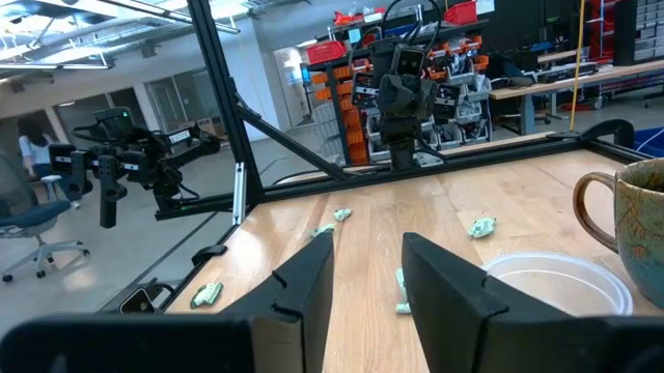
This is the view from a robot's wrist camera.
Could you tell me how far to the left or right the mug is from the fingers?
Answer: Right 0.224 meters.
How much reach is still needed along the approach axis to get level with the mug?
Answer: Roughly 0.142 meters.
